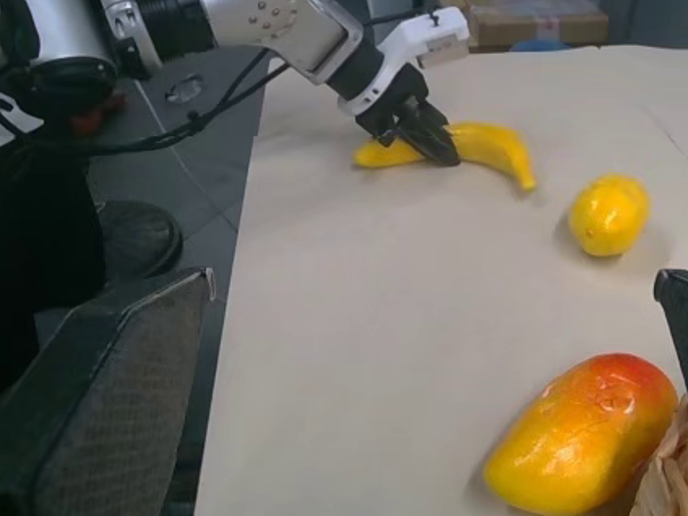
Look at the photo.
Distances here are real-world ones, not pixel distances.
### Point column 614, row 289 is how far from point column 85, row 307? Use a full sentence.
Taking depth into account, point column 85, row 307 and point column 614, row 289 are 403 mm apart.

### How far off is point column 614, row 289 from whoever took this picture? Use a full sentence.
The camera is separated from point column 614, row 289 by 421 mm.

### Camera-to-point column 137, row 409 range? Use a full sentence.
The distance between the camera and point column 137, row 409 comes out to 74 mm.

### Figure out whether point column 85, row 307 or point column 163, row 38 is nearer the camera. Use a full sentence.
Point column 163, row 38 and point column 85, row 307 differ in depth, and the closer of them is point column 85, row 307.

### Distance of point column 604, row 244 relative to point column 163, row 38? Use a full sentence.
The straight-line distance between point column 163, row 38 and point column 604, row 244 is 320 mm.

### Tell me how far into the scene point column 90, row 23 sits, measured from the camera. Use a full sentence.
From where the picture was taken, point column 90, row 23 is about 399 mm away.

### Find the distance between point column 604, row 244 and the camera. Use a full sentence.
Point column 604, row 244 lies at roughly 419 mm from the camera.

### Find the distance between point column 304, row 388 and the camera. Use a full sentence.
Point column 304, row 388 lies at roughly 367 mm from the camera.

